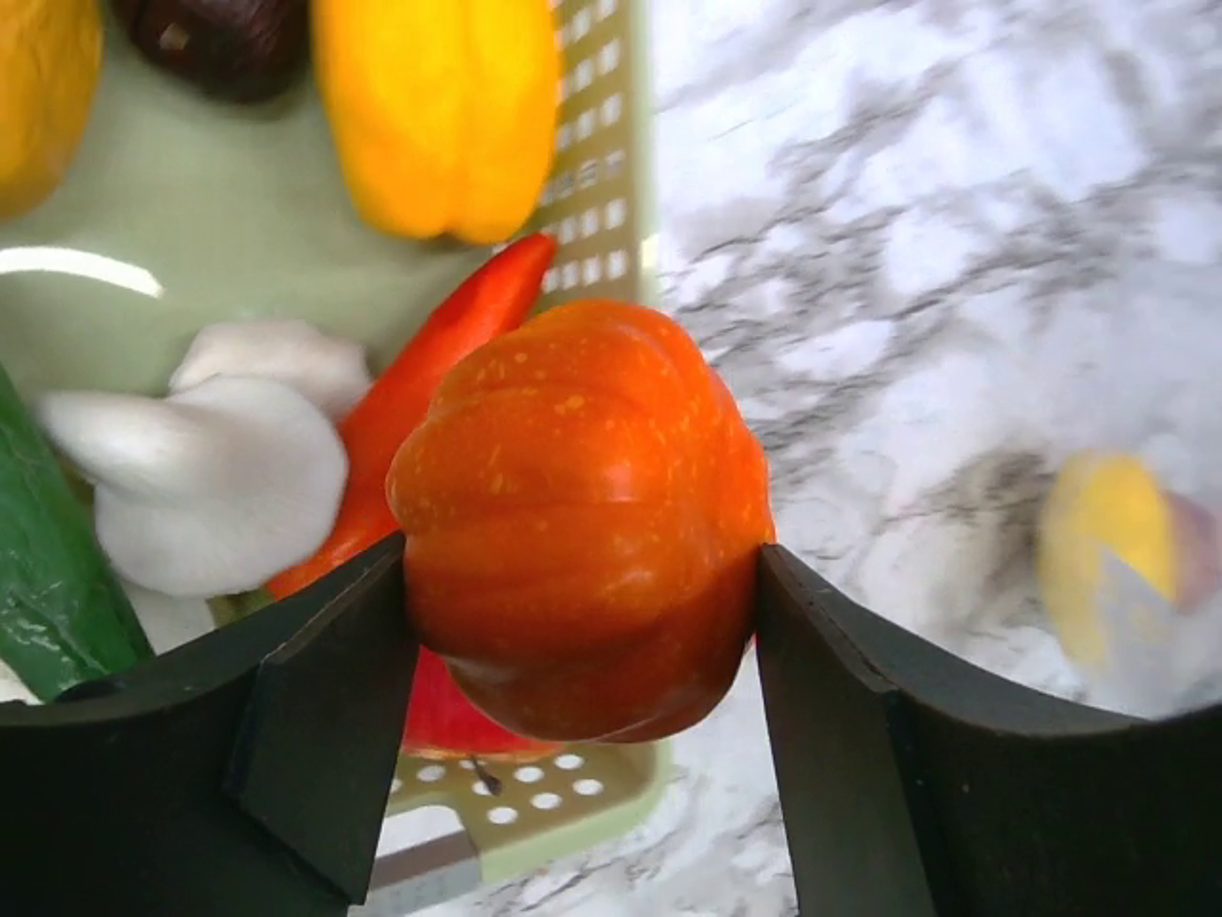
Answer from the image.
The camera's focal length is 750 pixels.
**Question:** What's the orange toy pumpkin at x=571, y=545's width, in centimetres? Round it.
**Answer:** Just about 7 cm.

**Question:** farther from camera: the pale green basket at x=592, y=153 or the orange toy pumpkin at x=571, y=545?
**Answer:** The pale green basket, I'd say.

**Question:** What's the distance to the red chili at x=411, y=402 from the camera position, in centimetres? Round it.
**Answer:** About 23 cm from the camera.

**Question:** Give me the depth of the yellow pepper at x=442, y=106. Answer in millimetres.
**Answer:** It's 200 mm away.

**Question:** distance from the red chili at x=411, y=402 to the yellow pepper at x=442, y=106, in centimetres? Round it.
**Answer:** About 8 cm apart.

